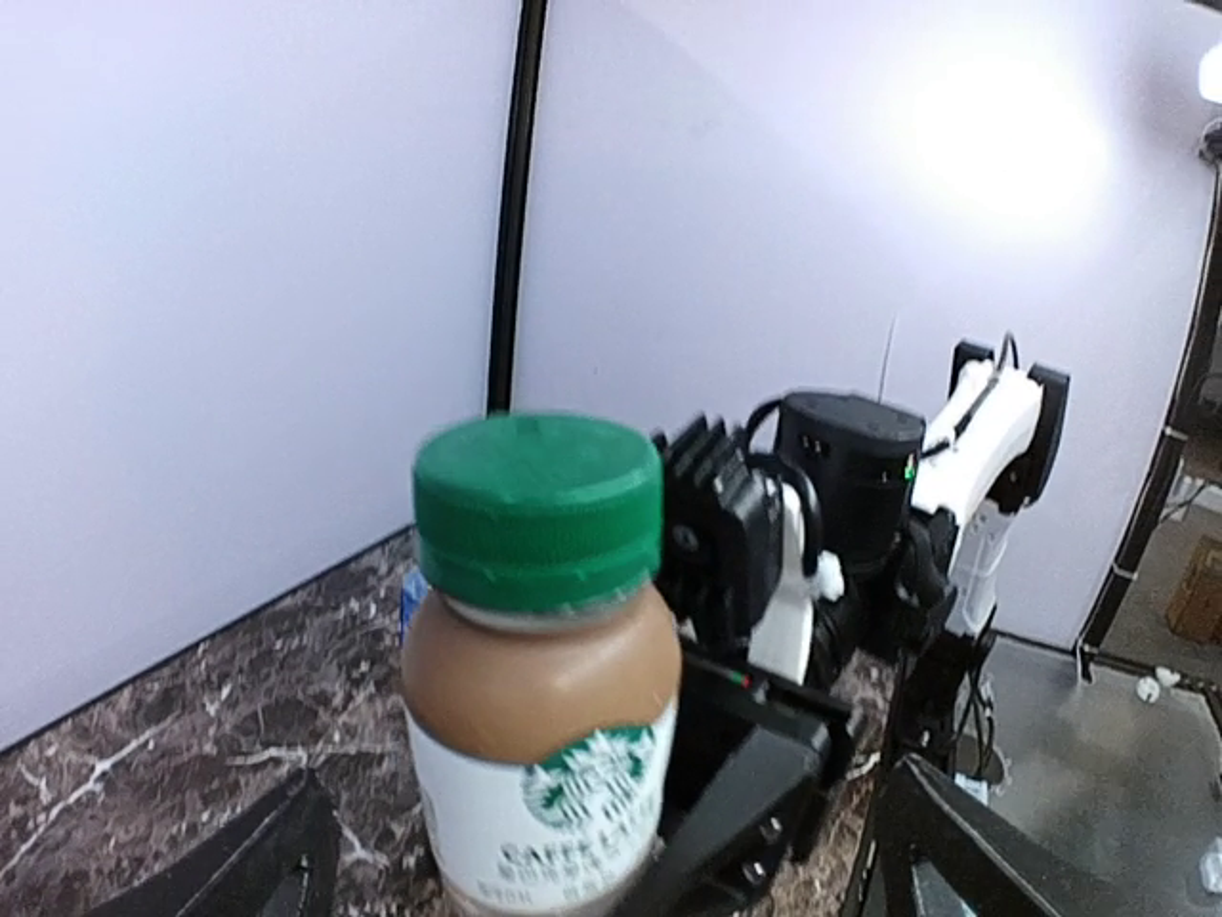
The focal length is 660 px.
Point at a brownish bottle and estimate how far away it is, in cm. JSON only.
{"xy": [541, 648], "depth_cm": 9.7}
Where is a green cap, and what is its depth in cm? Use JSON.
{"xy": [537, 505], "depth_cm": 8.7}
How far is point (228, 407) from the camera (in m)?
0.653
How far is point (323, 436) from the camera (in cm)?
79.7
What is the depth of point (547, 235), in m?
1.015
